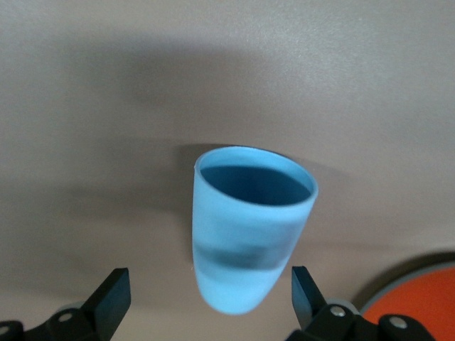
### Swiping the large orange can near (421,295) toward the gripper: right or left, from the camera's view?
Left

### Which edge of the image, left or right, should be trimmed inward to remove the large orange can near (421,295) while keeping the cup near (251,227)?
Right

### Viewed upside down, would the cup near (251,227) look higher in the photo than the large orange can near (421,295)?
No

